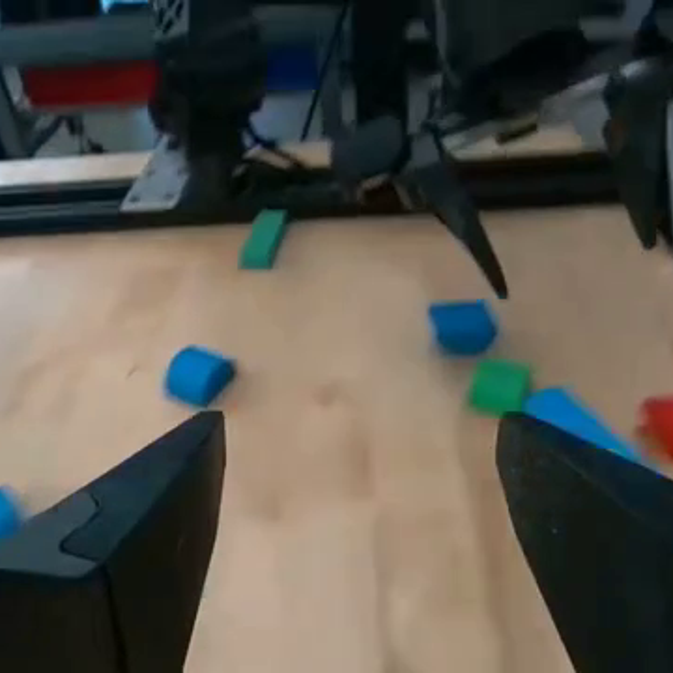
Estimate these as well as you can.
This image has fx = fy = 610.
- Should an alarm that triggers when the blue block at (199, 374) is right of the gripper in the camera view stay silent?
(A) no
(B) yes
- B
- If the blue block at (199, 374) were pushed sideways until it fit snugly against the green block at (498, 393), which way would it travel in the photo, right or left?
(A) right
(B) left
- A
